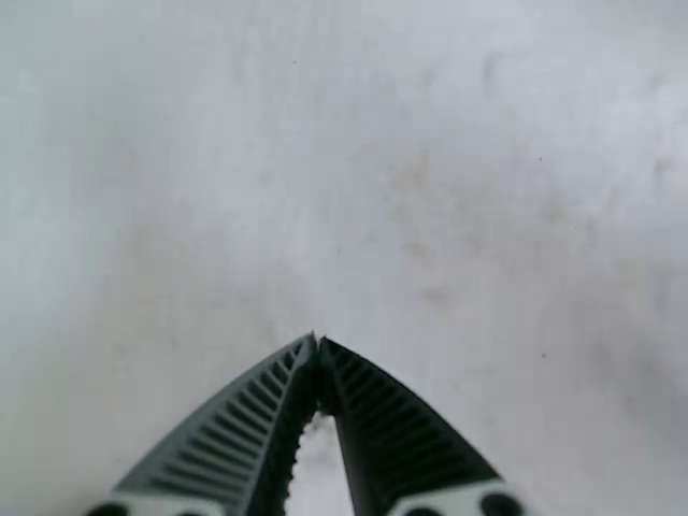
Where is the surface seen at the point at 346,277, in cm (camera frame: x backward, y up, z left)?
(-16.5, -0.7, -0.1)

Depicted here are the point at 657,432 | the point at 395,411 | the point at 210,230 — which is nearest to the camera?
the point at 395,411

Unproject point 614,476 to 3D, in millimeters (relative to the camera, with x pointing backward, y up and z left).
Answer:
(-144, -65, -80)

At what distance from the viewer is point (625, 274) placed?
0.151 metres

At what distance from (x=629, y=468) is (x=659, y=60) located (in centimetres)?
13.0

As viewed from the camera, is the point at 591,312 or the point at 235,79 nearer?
the point at 591,312

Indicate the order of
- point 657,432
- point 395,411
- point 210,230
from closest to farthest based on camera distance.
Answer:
point 395,411 < point 657,432 < point 210,230

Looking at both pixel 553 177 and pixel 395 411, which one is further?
pixel 553 177

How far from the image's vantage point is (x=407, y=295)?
161mm

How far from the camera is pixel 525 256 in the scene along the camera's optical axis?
157mm

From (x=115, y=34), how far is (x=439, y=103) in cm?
13.2

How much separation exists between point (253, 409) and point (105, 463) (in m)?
0.100

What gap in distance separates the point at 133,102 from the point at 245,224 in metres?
0.068

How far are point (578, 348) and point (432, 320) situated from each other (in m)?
0.045

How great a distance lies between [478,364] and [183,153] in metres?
0.129

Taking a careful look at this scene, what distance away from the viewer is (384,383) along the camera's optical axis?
0.107 metres

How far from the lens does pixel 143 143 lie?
0.185 meters

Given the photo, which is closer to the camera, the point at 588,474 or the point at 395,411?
the point at 395,411

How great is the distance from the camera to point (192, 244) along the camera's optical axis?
17.5 cm

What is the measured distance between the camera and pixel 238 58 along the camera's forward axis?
0.185 metres

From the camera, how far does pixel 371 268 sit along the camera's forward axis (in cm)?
16.4

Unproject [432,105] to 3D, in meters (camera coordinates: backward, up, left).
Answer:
(-0.170, 0.053, -0.031)

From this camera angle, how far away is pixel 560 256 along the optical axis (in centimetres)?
15.5
